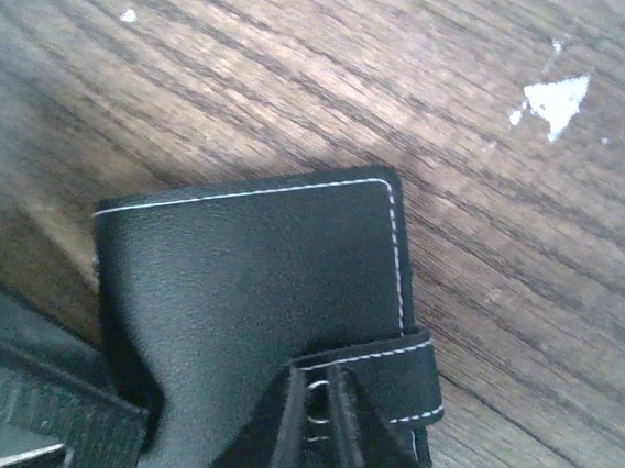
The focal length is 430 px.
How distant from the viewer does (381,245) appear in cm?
9.8

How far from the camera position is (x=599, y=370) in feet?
0.367

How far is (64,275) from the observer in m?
0.124

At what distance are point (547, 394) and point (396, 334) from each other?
0.160 feet

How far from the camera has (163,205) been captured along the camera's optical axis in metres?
0.102

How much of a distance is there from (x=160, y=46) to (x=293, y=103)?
4.3 centimetres

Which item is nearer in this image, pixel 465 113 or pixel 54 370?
pixel 54 370

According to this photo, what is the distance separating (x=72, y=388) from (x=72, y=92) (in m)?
0.086

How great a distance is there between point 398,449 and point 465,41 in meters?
0.105

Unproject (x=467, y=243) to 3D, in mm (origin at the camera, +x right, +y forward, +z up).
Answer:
(41, 115, -3)

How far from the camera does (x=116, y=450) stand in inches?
3.56

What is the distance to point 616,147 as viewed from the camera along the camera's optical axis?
0.113m

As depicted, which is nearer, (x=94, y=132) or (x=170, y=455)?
(x=170, y=455)

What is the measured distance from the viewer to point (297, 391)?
0.265ft

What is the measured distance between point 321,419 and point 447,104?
8.7cm

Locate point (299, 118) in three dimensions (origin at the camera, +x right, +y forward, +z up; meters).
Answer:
(-0.004, 0.120, 0.032)

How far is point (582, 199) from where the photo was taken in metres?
0.113

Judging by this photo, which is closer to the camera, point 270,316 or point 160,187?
point 270,316

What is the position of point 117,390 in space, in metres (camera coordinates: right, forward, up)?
(-0.050, 0.109, -0.040)

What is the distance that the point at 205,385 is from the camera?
10.1 cm

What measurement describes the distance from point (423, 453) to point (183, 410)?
0.058m
